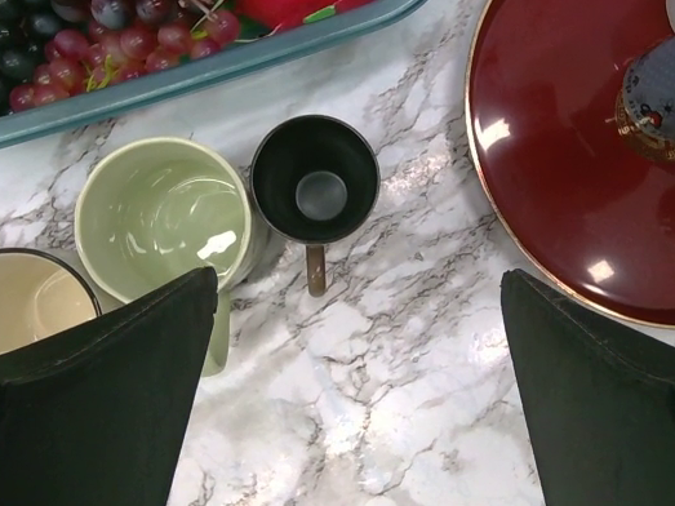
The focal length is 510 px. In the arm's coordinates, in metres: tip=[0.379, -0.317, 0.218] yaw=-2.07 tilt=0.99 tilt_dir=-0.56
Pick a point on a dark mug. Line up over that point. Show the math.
Dark mug: pixel (316, 180)
Going straight down, the gripper lands at: (345, 277)
Gap right in the picture: about -0.020 m
Gap up in the picture: about 0.066 m
Picture right, in the arm's axes = (cos(yaw), sin(yaw)) = (cos(-2.07), sin(-2.07)) = (-0.479, -0.878)
Picture up, in the arm's axes = (-sin(yaw), cos(yaw)) = (0.878, -0.479)
Move = gap right * picture right + gap up * picture up = -0.020 * (-0.479, -0.878) + 0.066 * (0.878, -0.479) = (0.068, -0.014) m
New position = tip + move = (0.379, -0.317) + (0.068, -0.014) = (0.447, -0.331) m
Length of the move = sqrt(0.068^2 + (-0.014)^2) = 0.069 m
Lined up before the move (within 0.02 m)? 0.069 >= 0.02, so no
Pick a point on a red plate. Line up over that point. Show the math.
Red plate: pixel (640, 238)
Going straight down, the gripper lands at: (345, 277)
Gap right in the picture: about 0.209 m
Gap up in the picture: about 0.026 m
Picture right, in the arm's axes = (cos(yaw), sin(yaw)) = (cos(-2.07), sin(-2.07)) = (-0.479, -0.878)
Picture up, in the arm's axes = (-sin(yaw), cos(yaw)) = (0.878, -0.479)
Move = gap right * picture right + gap up * picture up = 0.209 * (-0.479, -0.878) + 0.026 * (0.878, -0.479) = (-0.077, -0.196) m
New position = tip + move = (0.379, -0.317) + (-0.077, -0.196) = (0.302, -0.513) m
Length of the move = sqrt((-0.077)^2 + (-0.196)^2) = 0.211 m
Lined up before the move (within 0.02 m)? 0.211 >= 0.02, so no
